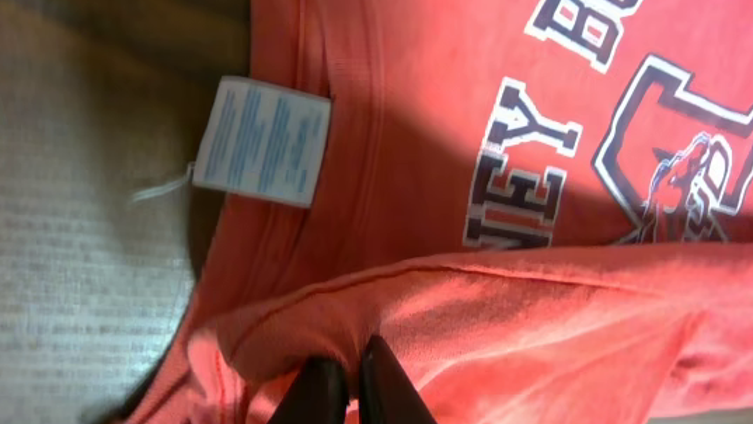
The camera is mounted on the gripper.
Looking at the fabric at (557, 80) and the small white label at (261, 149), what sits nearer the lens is the small white label.
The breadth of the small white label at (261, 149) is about 34 mm.
